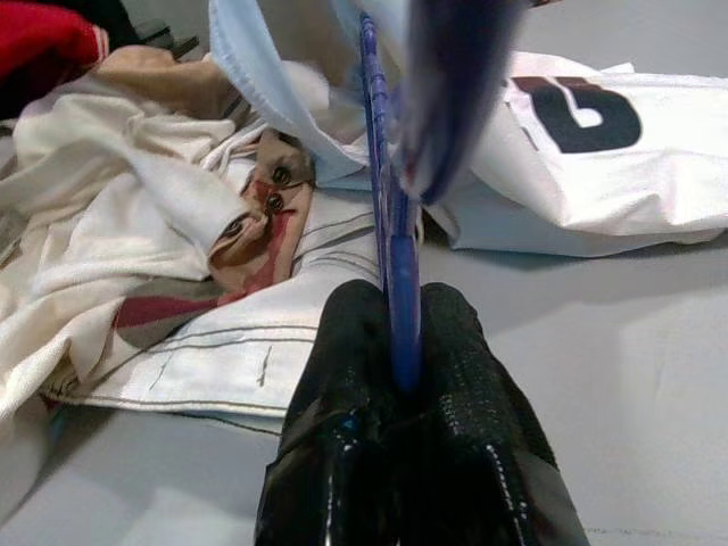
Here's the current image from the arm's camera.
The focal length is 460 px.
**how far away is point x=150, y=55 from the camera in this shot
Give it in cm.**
34.0 centimetres.

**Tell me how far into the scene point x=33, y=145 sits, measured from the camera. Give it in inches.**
11.0 inches.

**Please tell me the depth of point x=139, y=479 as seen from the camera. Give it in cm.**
16.9 centimetres.

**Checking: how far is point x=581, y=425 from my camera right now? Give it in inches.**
6.0 inches.

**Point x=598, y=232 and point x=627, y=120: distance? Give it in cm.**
8.3 centimetres.

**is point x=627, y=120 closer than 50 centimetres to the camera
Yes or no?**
Yes.

